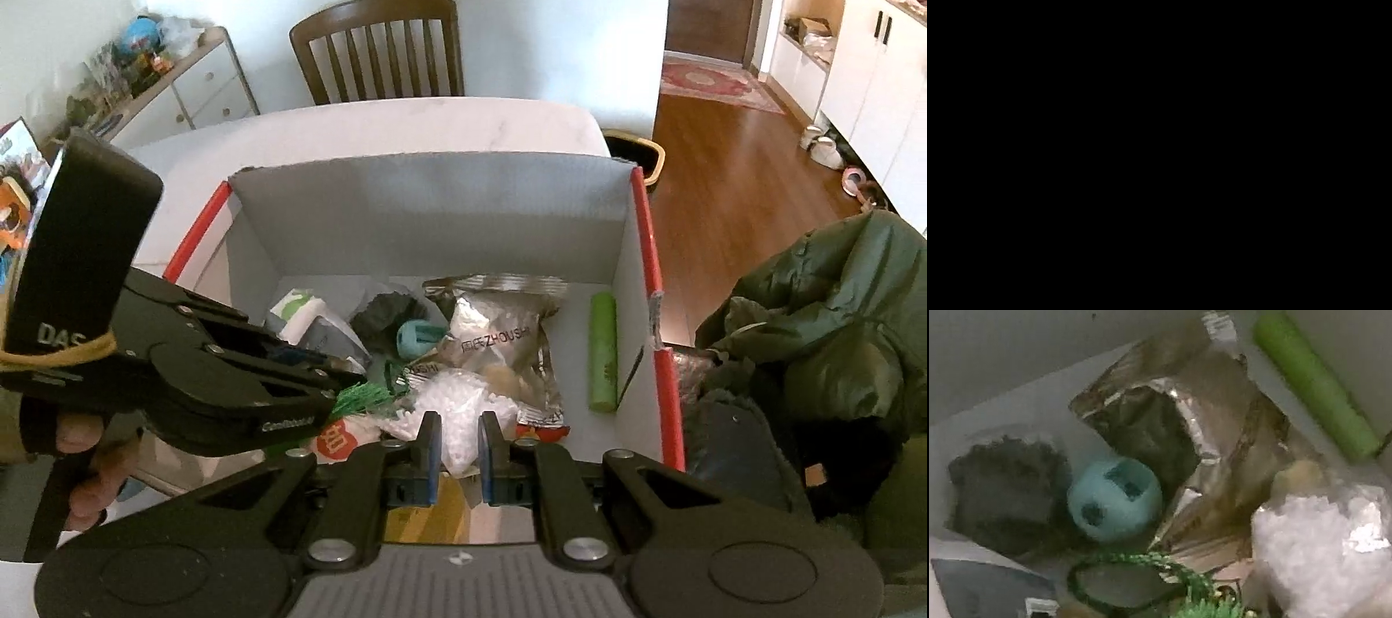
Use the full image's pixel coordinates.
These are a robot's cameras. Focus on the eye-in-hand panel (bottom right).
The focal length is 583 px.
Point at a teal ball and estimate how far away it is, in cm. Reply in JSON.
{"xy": [1116, 500], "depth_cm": 18.7}
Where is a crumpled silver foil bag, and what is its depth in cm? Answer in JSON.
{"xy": [1176, 412], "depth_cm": 18.5}
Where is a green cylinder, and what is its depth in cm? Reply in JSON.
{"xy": [1312, 385], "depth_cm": 24.1}
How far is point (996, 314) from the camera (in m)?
0.196
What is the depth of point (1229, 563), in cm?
18.0
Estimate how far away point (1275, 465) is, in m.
0.196
